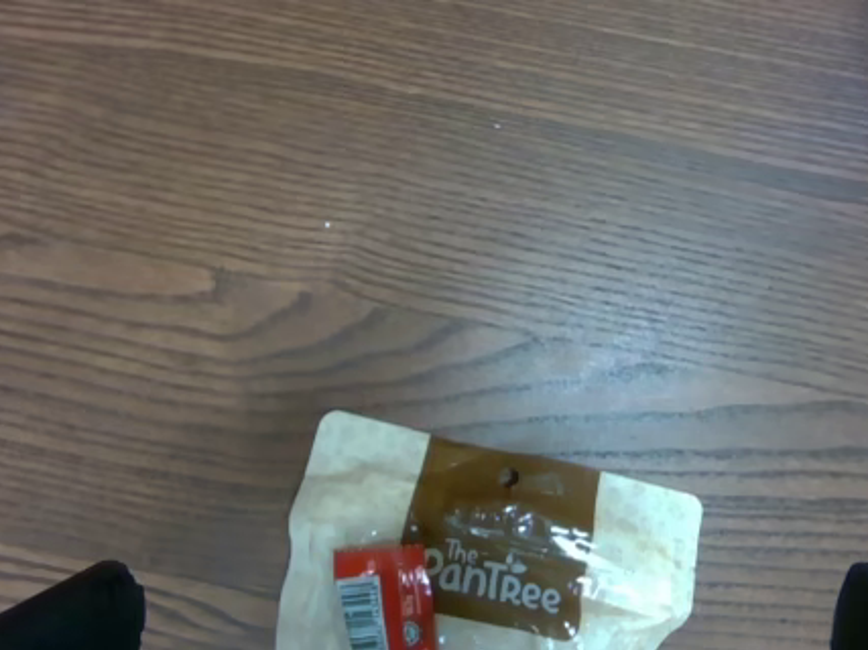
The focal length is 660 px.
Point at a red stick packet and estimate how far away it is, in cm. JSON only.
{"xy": [389, 634], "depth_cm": 22.8}
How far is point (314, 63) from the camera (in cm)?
27.3
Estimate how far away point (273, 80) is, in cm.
27.2
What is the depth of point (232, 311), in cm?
26.7
